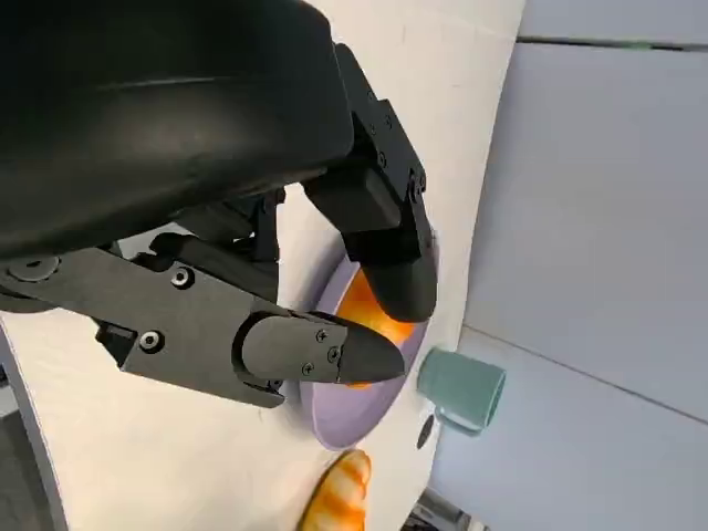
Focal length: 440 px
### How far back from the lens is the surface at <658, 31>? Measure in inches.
16.6 inches

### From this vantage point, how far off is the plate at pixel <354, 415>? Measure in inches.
15.2 inches

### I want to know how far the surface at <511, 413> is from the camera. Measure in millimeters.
668 millimeters

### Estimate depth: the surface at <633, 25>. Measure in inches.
17.0 inches

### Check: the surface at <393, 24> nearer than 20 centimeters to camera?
no

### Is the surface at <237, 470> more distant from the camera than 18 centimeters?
yes

